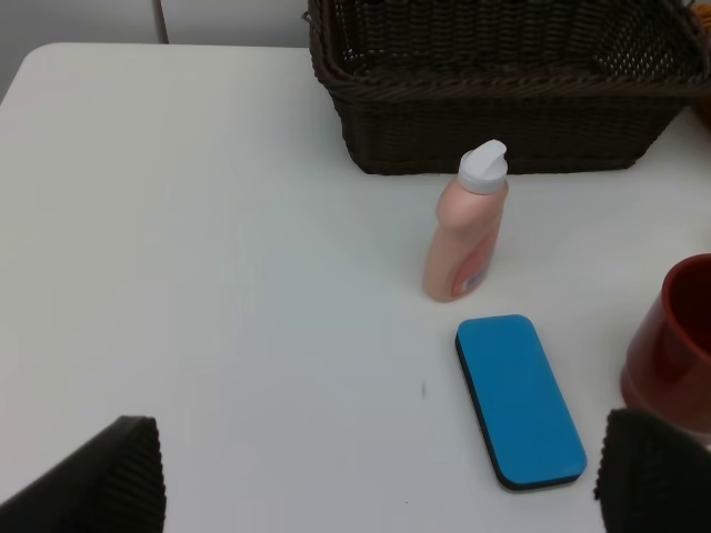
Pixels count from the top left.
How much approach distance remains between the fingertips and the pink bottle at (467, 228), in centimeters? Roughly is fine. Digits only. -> 29
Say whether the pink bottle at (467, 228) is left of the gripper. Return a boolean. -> false
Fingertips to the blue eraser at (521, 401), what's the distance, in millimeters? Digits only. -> 305
